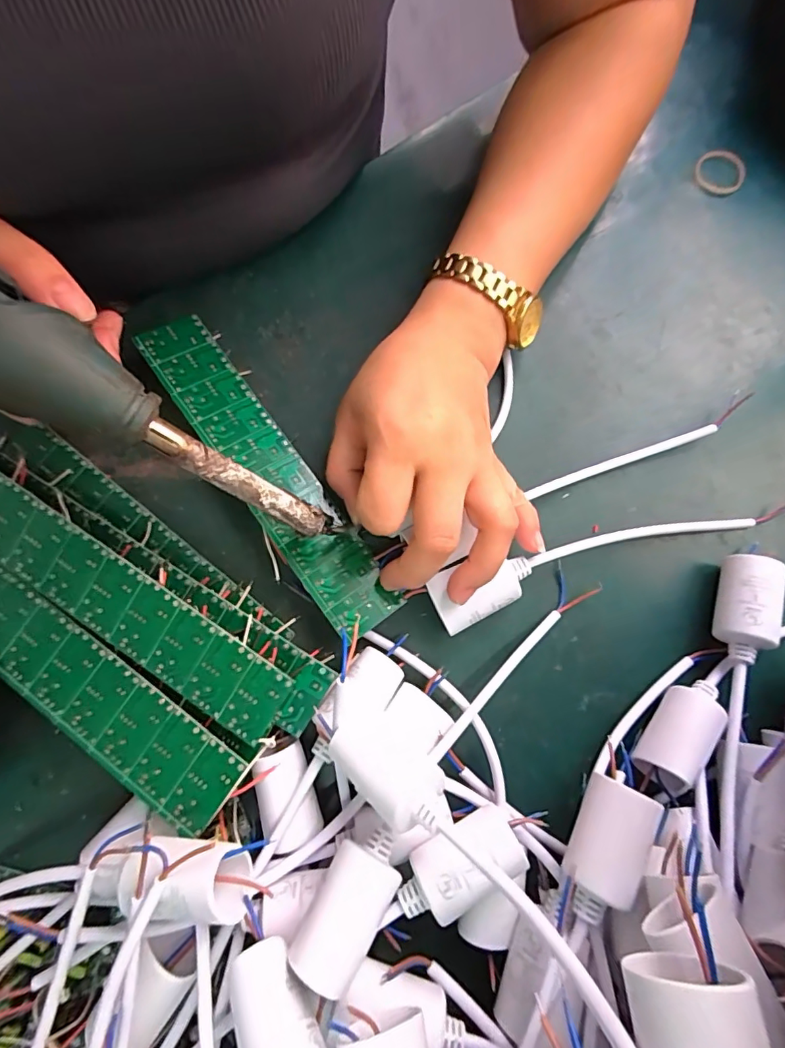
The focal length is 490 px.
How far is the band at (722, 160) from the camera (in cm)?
32.4
